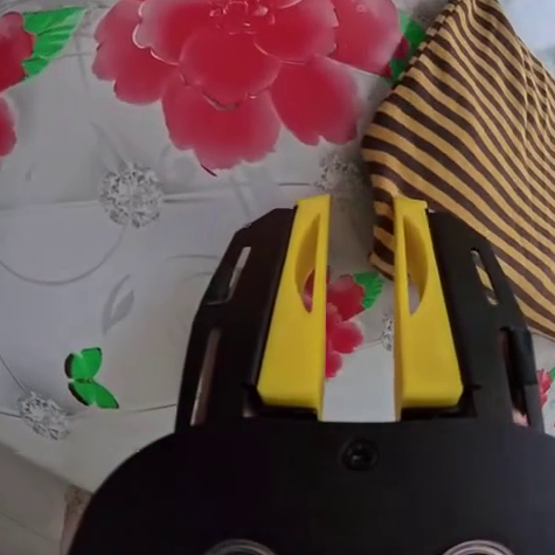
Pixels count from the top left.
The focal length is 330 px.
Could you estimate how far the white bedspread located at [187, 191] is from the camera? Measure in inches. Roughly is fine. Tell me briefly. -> About 7 in.
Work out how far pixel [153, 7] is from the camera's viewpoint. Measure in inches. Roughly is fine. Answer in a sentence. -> It's 5 in away.
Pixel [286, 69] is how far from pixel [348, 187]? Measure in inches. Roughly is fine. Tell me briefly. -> Somewhere around 3 in.
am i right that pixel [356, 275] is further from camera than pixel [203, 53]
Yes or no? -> Yes.
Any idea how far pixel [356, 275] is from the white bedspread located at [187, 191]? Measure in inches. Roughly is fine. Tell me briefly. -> About 4 in, straight-line.
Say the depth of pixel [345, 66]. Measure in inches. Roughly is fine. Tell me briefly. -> Depth: 7 in.
